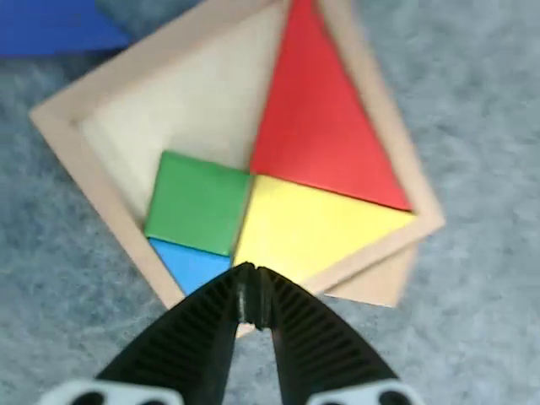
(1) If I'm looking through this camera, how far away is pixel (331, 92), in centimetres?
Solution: About 14.5 cm
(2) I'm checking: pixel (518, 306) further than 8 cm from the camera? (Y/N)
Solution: Y
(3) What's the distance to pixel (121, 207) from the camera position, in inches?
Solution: About 5.9 in
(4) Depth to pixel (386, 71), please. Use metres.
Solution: About 0.153 m
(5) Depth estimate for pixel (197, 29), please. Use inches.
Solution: About 5.4 in
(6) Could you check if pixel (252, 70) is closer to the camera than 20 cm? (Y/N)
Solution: Y
